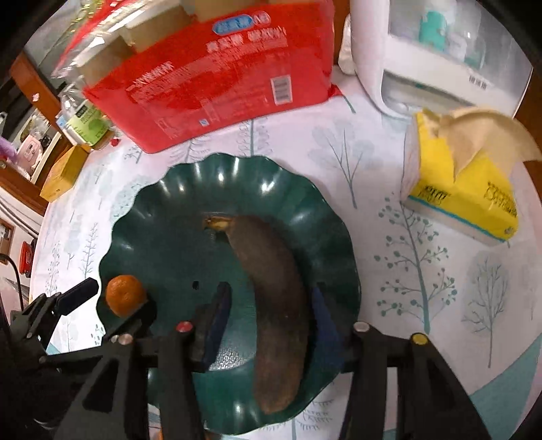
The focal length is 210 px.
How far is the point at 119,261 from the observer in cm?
17.2

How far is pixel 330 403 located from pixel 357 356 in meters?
0.10

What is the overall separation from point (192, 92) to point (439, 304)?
31.2 centimetres

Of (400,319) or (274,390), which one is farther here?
(400,319)

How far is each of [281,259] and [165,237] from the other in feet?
0.40

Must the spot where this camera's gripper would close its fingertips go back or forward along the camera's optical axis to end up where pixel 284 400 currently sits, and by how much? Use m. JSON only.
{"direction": "back", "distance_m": 0.034}

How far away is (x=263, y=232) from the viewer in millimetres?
142

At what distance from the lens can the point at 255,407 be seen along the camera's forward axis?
10.9 centimetres

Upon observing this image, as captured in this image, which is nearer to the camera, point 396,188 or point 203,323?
point 203,323

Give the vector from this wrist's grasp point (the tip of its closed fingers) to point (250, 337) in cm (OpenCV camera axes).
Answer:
(-1.7, 4.2, 1.1)

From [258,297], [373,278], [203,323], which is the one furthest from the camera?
[373,278]

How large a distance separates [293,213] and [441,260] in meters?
0.14

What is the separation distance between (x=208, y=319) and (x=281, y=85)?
0.23 m

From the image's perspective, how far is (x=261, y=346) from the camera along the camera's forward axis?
113 millimetres

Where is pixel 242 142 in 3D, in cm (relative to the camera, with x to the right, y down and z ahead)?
(-3.5, -10.5, 22.3)

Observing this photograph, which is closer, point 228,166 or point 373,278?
point 373,278

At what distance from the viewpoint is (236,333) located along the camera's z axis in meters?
0.14

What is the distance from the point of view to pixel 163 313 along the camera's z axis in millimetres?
157

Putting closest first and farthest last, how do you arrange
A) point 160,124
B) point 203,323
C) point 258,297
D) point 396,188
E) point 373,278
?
point 203,323 → point 258,297 → point 373,278 → point 396,188 → point 160,124

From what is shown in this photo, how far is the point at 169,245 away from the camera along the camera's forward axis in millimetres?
179

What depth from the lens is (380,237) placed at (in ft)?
0.52

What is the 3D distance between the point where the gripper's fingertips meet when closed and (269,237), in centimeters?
3.5

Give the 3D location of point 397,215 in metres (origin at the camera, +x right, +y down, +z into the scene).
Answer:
(0.112, -0.015, 0.161)

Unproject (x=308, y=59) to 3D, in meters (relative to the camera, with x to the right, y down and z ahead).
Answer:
(0.038, -0.182, 0.158)

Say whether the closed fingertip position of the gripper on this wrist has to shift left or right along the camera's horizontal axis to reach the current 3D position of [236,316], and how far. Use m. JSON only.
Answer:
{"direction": "left", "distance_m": 0.028}

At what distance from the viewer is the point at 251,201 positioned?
0.18 m

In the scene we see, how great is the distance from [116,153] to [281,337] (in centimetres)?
40.3
